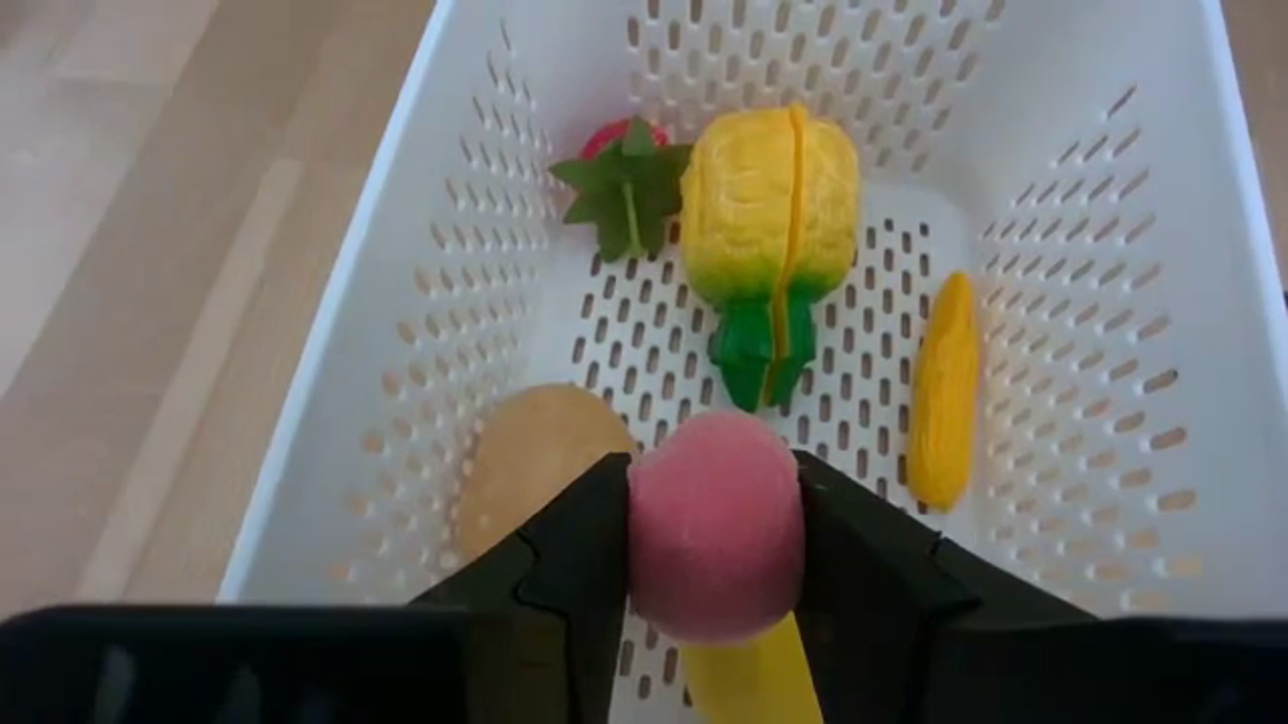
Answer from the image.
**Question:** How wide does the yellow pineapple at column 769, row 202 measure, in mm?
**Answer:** 44mm

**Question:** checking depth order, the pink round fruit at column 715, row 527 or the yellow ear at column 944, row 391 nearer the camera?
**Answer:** the pink round fruit

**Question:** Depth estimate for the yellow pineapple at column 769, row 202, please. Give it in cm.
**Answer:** 15.8cm

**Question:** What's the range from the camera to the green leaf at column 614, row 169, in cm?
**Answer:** 17.8cm

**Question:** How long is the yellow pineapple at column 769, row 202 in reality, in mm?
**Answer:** 75mm

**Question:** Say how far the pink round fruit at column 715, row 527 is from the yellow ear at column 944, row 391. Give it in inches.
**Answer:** 4.4in

